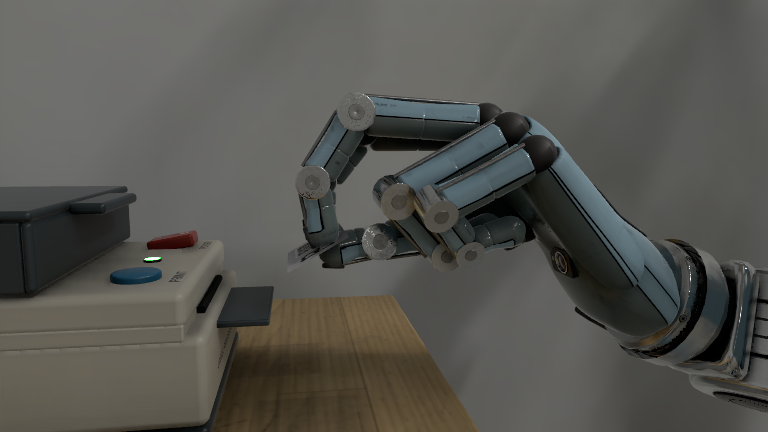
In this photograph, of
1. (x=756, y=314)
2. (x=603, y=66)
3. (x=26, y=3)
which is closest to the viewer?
(x=756, y=314)

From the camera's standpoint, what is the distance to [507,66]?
1.955ft

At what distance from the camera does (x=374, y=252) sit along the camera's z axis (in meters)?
0.27

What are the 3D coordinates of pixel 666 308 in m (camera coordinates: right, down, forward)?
(0.130, 0.043, 0.253)

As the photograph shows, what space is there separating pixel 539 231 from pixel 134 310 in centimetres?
18.9

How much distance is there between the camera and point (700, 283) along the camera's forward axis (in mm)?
262

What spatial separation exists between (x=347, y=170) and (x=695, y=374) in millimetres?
213

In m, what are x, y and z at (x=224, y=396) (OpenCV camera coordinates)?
(-0.079, 0.090, 0.272)

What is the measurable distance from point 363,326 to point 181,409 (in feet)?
0.57

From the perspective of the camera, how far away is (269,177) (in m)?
0.57

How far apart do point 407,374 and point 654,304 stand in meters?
0.13

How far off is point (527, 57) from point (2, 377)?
54.7 cm

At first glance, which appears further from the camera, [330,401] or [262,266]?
[262,266]

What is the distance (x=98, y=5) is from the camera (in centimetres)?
52.4

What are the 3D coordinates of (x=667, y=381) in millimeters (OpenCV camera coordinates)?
(353, 206, 681)

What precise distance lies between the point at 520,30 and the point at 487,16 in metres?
0.04

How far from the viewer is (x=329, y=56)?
1.853ft

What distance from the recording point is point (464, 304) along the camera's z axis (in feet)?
2.05

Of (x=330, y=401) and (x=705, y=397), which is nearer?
(x=330, y=401)

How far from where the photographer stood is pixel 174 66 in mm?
542

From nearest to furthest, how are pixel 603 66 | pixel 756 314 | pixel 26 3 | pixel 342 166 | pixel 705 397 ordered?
pixel 342 166 < pixel 756 314 < pixel 26 3 < pixel 603 66 < pixel 705 397

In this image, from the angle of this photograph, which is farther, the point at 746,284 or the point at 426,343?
the point at 426,343

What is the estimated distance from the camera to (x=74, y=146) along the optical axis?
537 millimetres
